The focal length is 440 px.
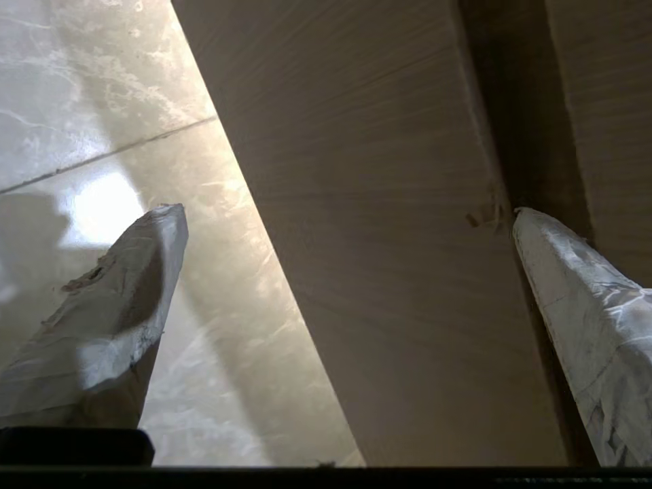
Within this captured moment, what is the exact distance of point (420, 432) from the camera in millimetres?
295

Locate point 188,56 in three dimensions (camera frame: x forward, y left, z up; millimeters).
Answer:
(540, 172, 235)

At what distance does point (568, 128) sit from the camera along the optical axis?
0.14 metres

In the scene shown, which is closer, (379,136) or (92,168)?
(379,136)

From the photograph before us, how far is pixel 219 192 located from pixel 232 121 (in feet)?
0.81

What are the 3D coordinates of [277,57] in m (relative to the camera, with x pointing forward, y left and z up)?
(0.244, 0.028, 0.105)

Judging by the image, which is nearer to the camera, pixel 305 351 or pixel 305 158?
pixel 305 158

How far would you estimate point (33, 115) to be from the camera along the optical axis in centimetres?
46.3

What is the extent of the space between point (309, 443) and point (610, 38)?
2.162 feet

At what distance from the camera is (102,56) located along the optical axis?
1.617 ft

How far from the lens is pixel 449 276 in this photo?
200mm

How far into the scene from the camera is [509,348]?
18.6 centimetres

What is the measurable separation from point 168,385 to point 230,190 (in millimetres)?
263

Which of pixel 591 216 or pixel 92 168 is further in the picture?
pixel 92 168

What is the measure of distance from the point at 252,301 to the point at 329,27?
0.45 m

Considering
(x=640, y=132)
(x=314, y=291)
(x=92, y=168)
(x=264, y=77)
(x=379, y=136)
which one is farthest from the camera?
(x=92, y=168)

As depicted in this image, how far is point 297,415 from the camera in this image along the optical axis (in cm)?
64.7

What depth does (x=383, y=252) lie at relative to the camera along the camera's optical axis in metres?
0.24

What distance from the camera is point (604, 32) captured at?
114mm

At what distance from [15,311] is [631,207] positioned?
0.55 metres

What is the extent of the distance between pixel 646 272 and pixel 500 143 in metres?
0.06

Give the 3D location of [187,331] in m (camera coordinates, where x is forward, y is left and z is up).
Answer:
(0.558, 0.179, -0.111)

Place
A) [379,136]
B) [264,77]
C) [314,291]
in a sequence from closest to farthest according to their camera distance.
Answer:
[379,136] → [264,77] → [314,291]
